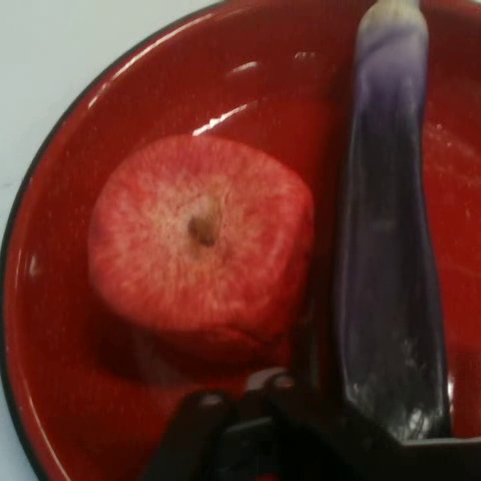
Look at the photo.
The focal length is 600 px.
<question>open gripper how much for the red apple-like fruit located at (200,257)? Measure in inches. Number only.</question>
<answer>2.8</answer>
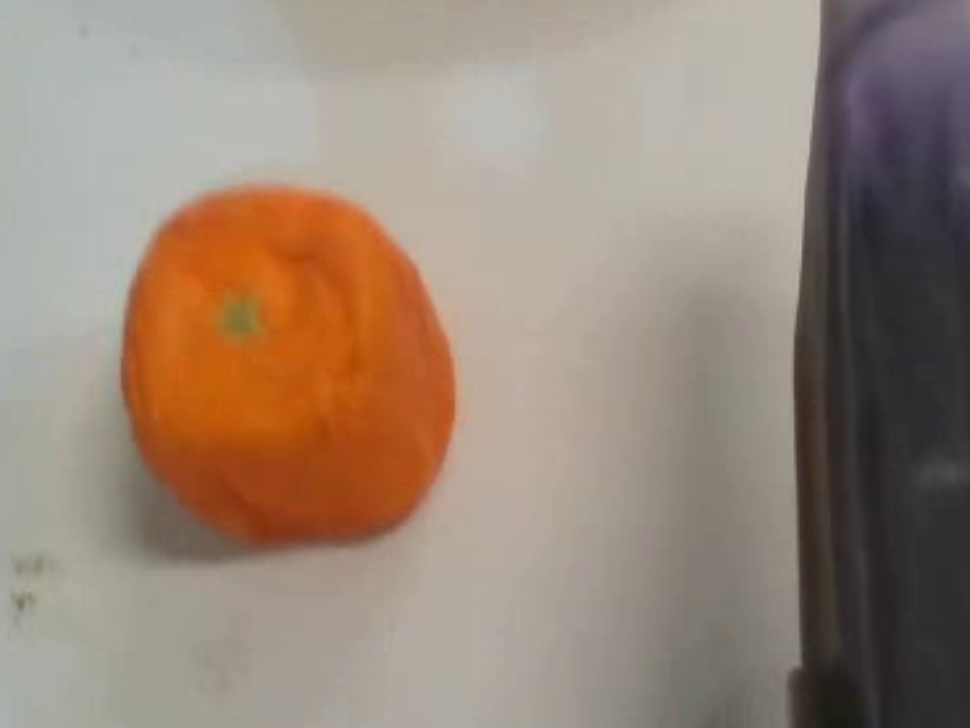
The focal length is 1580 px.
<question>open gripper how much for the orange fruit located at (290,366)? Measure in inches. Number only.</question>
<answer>2.6</answer>
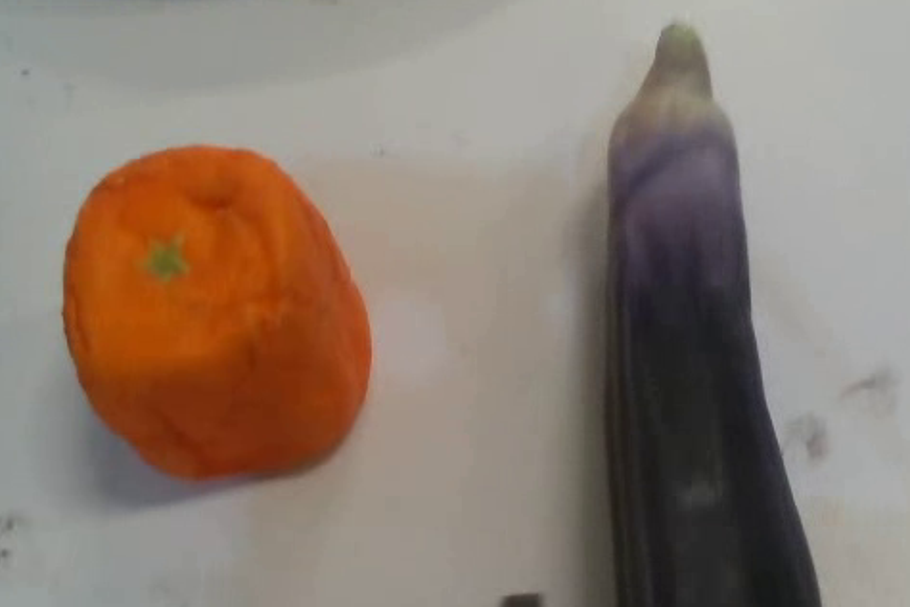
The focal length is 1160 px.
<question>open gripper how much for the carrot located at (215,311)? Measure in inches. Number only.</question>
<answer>2.6</answer>
